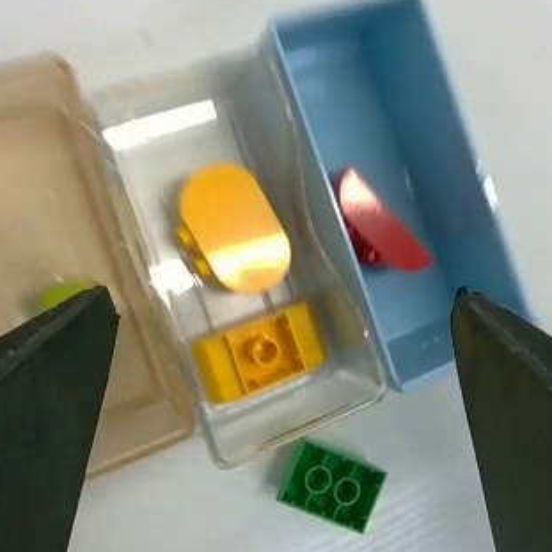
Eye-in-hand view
Question: If a grasp were aimed at the exact centre of this view, on which side of the gripper would the blue bin at x=373, y=105 be, left or right?
A) right
B) left
Answer: A) right

Question: If the two vertical halves of the frame changed places, would the part of the blue bin at x=373, y=105 be found to the right of the centre line?
A) yes
B) no
Answer: B) no

